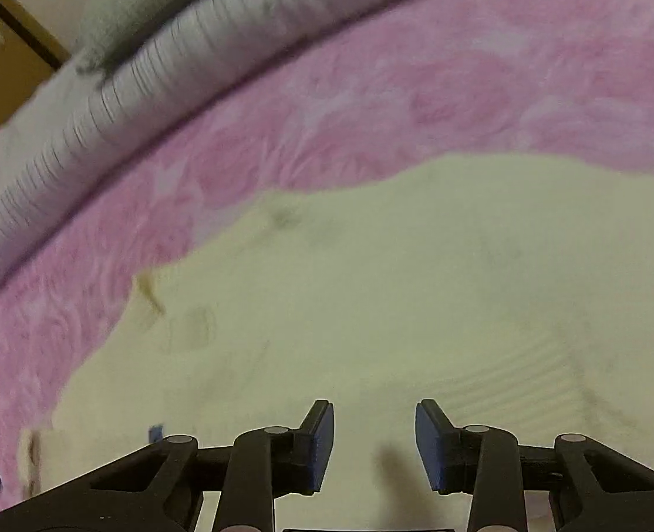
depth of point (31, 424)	15.5 inches.
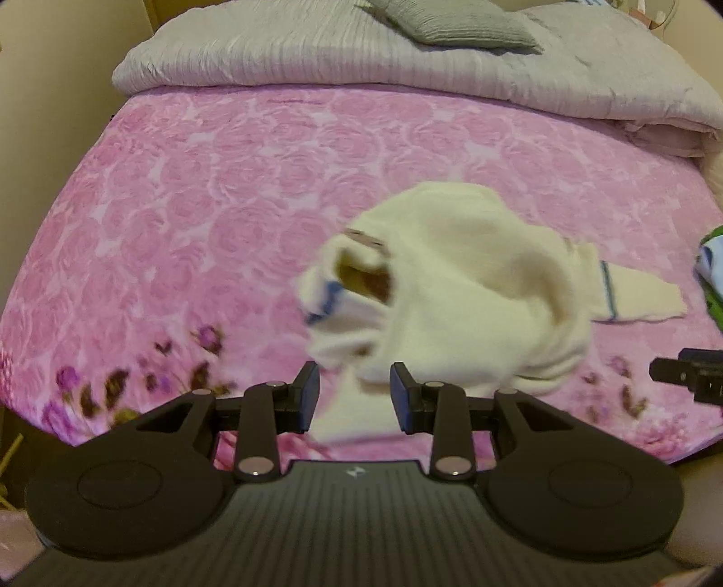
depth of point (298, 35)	25.9 inches.
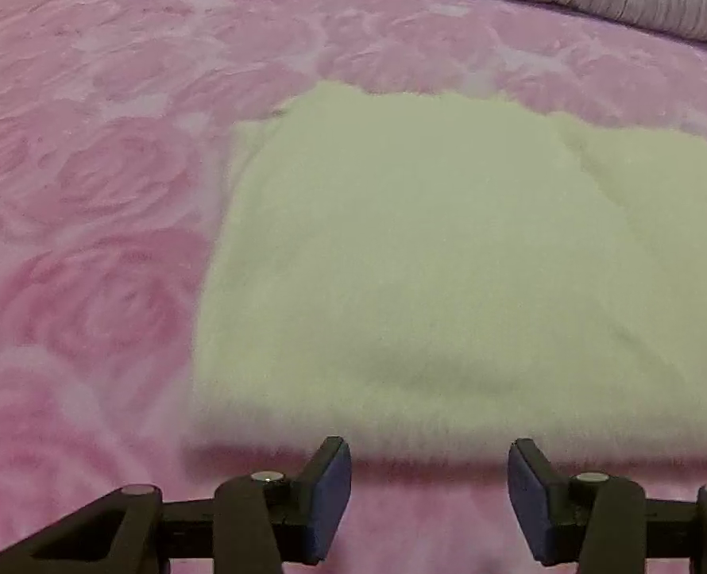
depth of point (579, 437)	7.6 inches.
